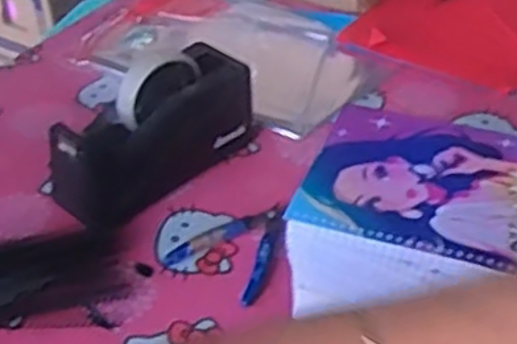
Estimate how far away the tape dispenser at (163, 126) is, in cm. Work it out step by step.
Opposite edges: (51, 196), (250, 76)
True size ≈ 21.6 cm
Size in the image = √((250 − 51)² + (196 − 76)²) = 232 px
Focal length ≈ 840 px
Depth = focal length × true size / size in the image = 840 × 21.6 / 232 = 78.2 cm
